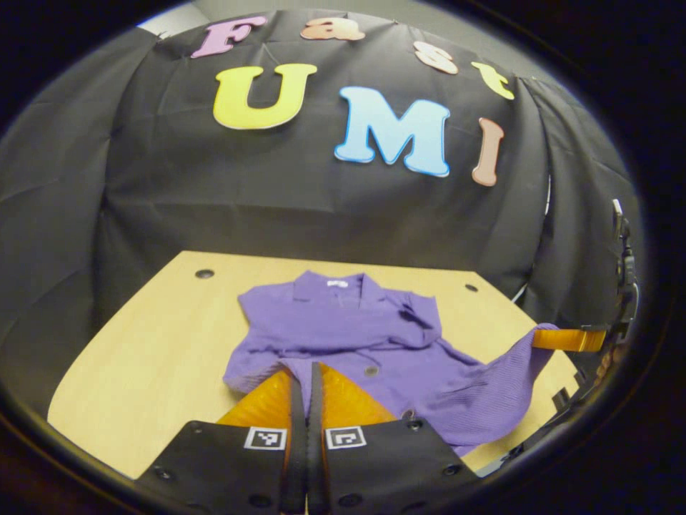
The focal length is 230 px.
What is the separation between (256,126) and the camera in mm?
617

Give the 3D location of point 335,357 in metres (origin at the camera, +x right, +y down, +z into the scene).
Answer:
(-0.007, 0.202, 0.371)

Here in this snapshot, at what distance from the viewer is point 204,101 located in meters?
0.536

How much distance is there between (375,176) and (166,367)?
2.661ft

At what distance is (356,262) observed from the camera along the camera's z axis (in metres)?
0.859

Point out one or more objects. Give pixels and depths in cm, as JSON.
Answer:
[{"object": "table", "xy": [148, 350], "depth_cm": 27.3}, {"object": "flat collar", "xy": [334, 286], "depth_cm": 63.6}, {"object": "garment", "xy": [348, 336], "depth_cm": 40.0}]

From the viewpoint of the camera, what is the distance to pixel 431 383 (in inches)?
12.97

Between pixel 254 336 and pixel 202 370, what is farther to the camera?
pixel 254 336

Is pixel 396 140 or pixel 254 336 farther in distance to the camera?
pixel 396 140

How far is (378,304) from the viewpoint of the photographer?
1.814 feet

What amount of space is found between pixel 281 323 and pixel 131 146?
39.84 inches

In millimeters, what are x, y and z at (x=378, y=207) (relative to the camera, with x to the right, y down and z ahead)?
(126, -196, 769)

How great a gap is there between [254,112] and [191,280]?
26.28 inches

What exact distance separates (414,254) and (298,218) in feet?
1.535

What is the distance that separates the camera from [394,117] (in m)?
0.635

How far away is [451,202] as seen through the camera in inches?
31.33

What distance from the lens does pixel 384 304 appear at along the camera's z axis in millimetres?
554

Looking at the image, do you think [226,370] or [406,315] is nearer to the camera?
[226,370]
